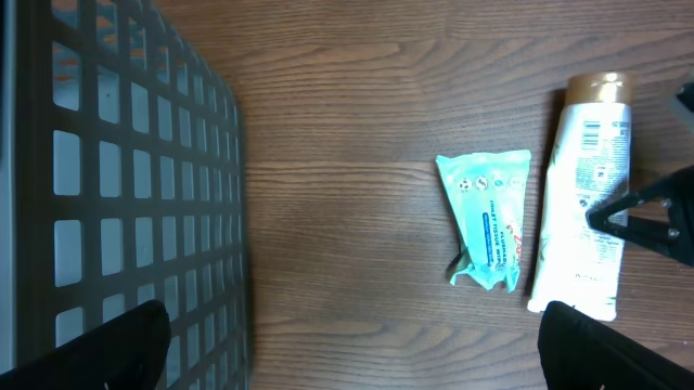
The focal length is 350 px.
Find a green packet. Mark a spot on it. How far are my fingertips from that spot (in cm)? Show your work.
Where the fingertips would meet: pixel (344, 320), depth ≈ 9.5 cm
Green packet: pixel (483, 177), depth ≈ 32.4 cm
Forward = object depth - fingertip depth = 32.4 - 9.5 = 22.9 cm
Right of the fingertips ≈ 12.5 cm
Down from the fingertips ≈ -5.2 cm
Distance = √(forward² + right² + down²) = √(22.9² + 12.5² + (-5.2)²) = 26.6 cm
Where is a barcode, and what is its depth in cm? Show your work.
Pixel: (591, 126)
Edge pixels: (588, 150), (592, 121)
Span in pixels = √((592 - 588)² + (150 - 121)²) = 29 px
Actual span ≈ 2.4 cm
Depth = focal length × actual span / span in pixels = 350 × 2.4 / 29 = 29.0 cm
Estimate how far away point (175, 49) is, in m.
0.24
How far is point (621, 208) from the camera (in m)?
0.28
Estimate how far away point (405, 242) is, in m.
0.35
